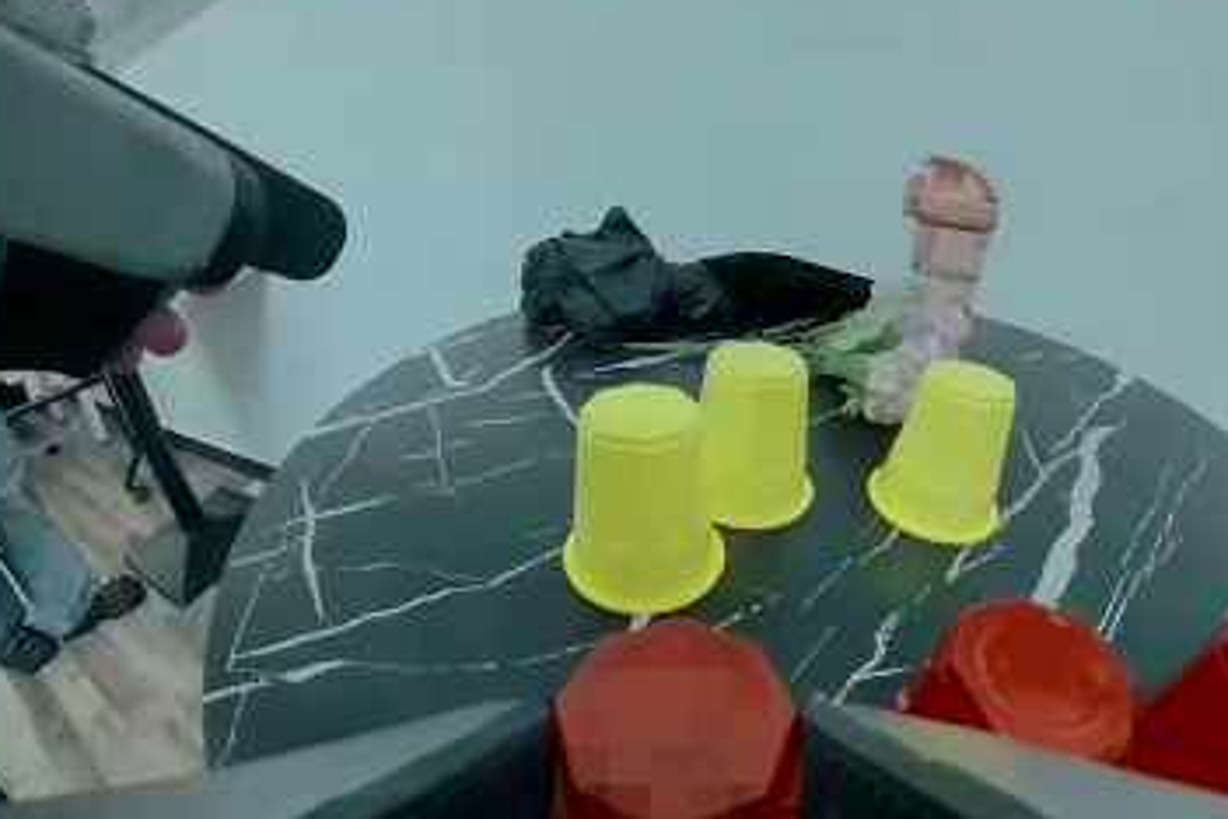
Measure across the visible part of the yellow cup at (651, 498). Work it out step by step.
Actual size ≈ 5.1 cm
Edge pixels: (575, 498), (704, 498)
Size in pixels = 704 − 575 = 129 px
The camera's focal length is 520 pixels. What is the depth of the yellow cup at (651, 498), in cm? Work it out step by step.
Depth = focal length × actual size ÷ size in pixels = 520 × 5.1 ÷ 129 = 20.6 cm
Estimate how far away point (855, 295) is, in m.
0.561
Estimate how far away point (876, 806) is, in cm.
7.7
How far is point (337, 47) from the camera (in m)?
0.703
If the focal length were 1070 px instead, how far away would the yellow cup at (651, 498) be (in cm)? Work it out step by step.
Depth = focal length × actual size ÷ size in pixels = 1070 × 5.1 ÷ 129 = 42.3 cm
